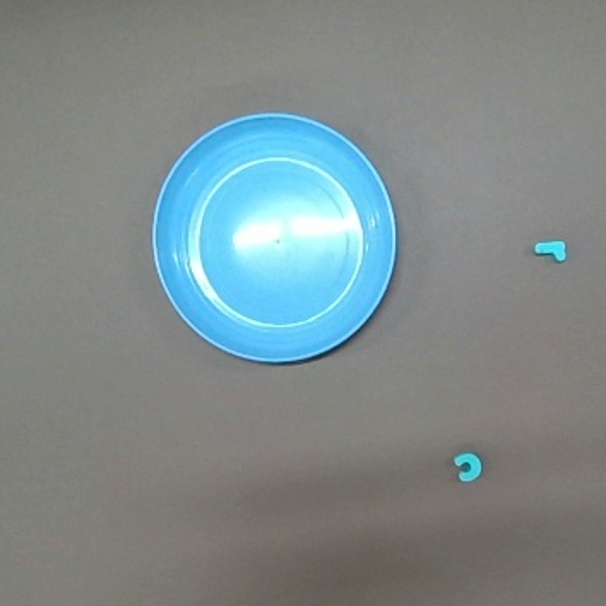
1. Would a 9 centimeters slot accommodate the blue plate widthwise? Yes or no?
No.
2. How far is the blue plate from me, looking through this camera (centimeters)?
~54.8 centimeters.
